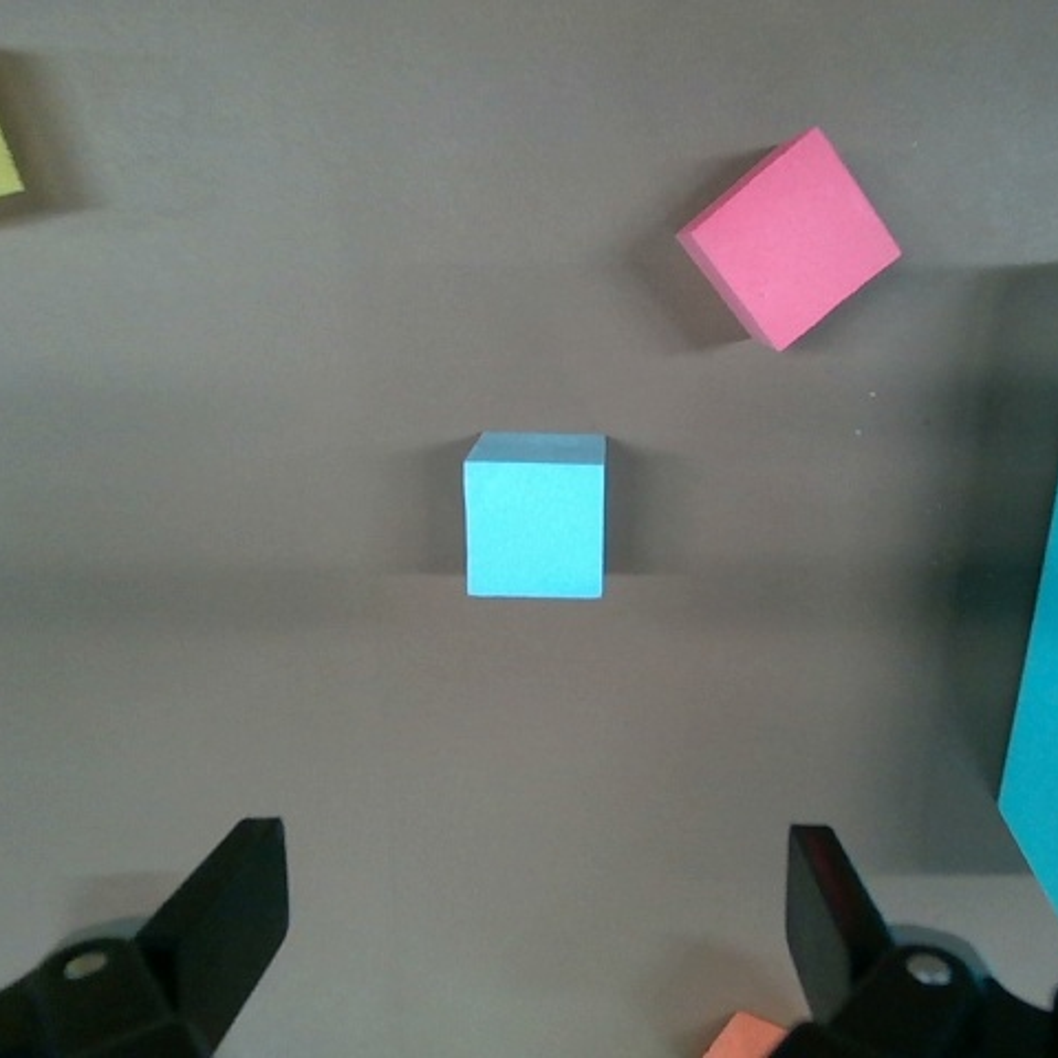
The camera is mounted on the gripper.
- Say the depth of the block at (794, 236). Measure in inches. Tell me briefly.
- The block at (794, 236) sits 13.0 inches from the camera.
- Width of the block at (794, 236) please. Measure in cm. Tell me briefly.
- The span of the block at (794, 236) from edge to edge is 6.5 centimeters.
